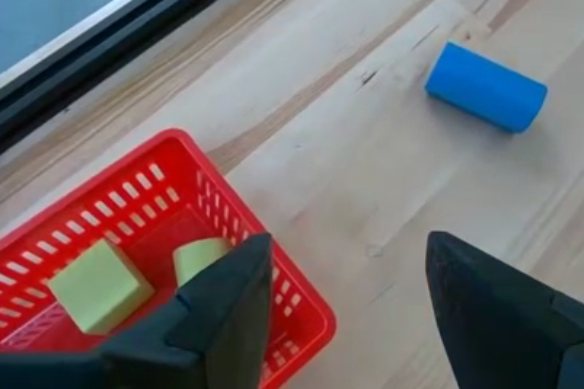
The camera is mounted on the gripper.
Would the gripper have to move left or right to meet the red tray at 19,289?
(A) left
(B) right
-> A
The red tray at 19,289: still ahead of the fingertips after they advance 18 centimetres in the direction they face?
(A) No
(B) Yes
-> A
